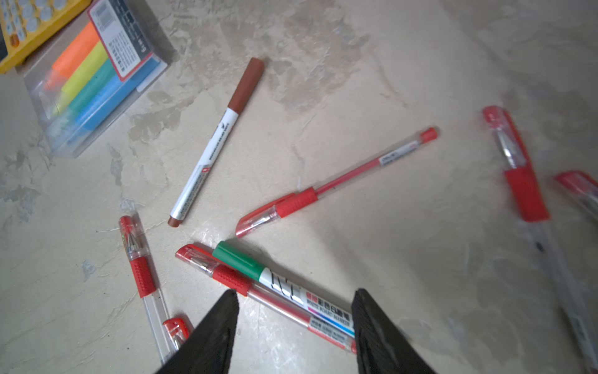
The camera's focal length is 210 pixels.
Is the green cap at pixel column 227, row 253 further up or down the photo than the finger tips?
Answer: Up.
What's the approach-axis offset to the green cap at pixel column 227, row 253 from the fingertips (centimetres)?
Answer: 5.4 centimetres.
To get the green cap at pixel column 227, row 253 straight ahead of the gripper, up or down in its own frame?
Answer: Down.
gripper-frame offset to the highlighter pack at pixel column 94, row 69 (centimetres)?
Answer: 19.2 centimetres to the left, 9.1 centimetres up and 15.9 centimetres forward.
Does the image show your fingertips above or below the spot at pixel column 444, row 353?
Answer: Above.
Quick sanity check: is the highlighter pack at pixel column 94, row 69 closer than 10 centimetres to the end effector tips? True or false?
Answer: False.
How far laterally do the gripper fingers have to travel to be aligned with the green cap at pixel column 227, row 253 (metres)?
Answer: 0.051 metres to the left.
